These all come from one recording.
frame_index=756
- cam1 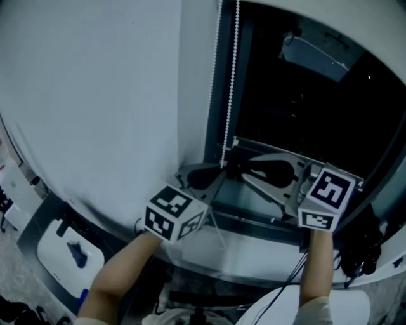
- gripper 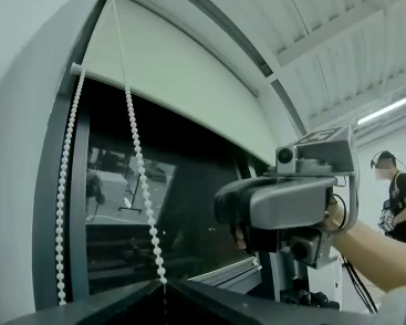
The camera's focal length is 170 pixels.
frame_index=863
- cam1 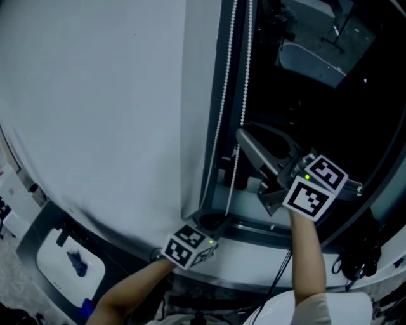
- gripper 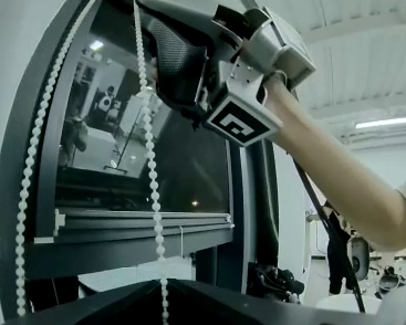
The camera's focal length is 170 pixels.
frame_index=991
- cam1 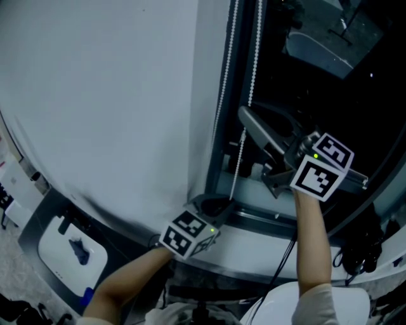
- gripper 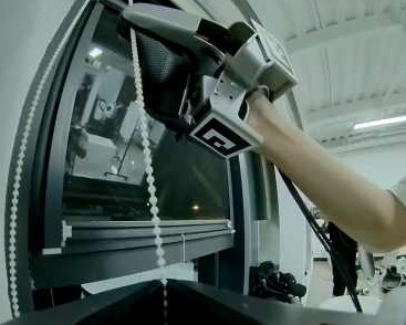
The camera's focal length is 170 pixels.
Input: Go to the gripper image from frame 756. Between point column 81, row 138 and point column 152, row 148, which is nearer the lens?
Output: point column 81, row 138
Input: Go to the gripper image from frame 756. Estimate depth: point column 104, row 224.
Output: 27.0 cm
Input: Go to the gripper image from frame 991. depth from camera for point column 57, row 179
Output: 21.3 cm
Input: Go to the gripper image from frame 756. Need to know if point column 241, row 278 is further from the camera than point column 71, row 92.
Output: yes
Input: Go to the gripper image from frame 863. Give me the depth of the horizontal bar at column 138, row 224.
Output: 32.0 cm
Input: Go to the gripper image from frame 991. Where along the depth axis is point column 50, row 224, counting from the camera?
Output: 18.0 cm
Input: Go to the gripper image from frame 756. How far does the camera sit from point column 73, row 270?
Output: 17.5 cm
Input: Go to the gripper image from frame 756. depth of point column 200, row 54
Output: 91.7 cm
